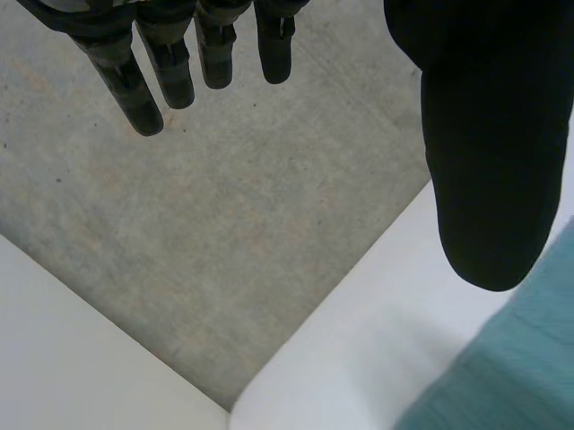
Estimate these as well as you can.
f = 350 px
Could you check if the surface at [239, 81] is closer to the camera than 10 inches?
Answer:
no
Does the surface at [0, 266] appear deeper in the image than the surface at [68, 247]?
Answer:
no
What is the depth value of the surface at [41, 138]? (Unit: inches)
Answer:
22.1 inches
